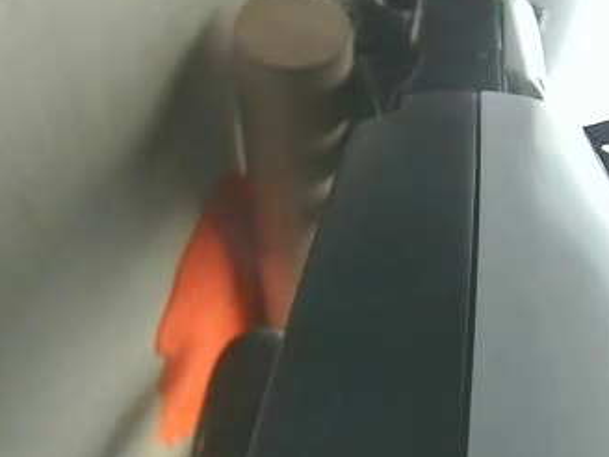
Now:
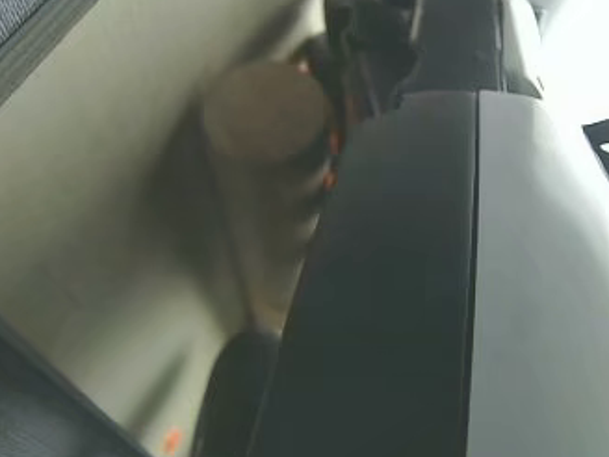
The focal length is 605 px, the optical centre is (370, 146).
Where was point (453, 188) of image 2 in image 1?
on the gripper
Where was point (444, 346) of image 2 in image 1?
on the gripper
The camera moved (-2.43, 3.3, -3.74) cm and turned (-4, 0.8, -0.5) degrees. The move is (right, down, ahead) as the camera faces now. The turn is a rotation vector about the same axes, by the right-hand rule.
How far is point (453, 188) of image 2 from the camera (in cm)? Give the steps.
Match in image 1: it moves with the camera, so can't triangulate
Depth by eye ≈ 7.0 cm
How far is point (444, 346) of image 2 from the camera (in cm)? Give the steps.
Match in image 1: it moves with the camera, so can't triangulate
Depth by eye ≈ 5.8 cm
